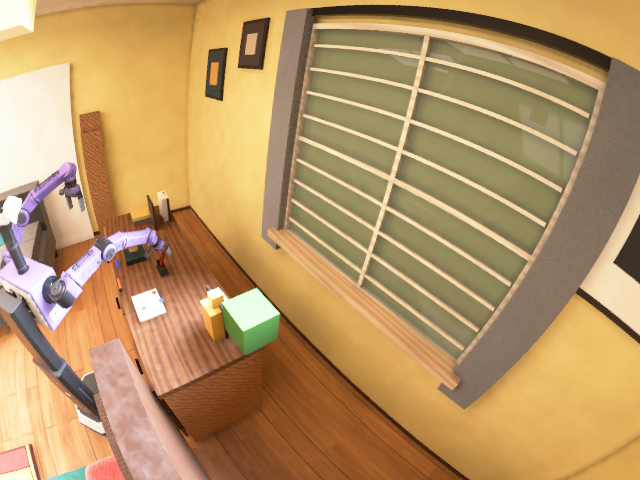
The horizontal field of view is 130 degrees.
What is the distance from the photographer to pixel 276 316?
1.141 metres

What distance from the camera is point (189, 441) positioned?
4.633ft

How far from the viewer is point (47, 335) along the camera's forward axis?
5.351 feet

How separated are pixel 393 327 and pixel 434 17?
1.464 meters

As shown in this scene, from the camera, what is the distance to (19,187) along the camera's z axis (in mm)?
1783

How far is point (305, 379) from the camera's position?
2.027m

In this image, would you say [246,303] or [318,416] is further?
[318,416]

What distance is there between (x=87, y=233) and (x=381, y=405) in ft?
12.642

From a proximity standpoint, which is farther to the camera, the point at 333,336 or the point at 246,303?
the point at 333,336

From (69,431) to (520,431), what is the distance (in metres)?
2.920

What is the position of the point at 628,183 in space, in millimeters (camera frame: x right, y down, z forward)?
(946, -173, 473)

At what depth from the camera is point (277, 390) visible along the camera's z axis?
6.249ft

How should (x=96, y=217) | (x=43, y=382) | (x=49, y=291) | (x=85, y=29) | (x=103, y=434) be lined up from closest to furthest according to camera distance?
(x=49, y=291)
(x=103, y=434)
(x=43, y=382)
(x=85, y=29)
(x=96, y=217)

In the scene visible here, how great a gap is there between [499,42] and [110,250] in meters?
1.791

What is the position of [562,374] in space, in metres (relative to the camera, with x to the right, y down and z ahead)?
(1.081, 0.600, 0.821)

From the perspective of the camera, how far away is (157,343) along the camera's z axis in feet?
3.798

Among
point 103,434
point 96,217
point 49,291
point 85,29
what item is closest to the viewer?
point 49,291

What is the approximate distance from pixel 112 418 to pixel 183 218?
3.423 meters

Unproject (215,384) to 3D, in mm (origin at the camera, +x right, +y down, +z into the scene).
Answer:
(-525, 726, 1221)

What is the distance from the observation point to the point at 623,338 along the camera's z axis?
1.937 feet

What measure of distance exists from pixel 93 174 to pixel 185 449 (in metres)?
3.050

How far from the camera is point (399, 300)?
141.7 centimetres

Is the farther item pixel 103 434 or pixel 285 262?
pixel 285 262
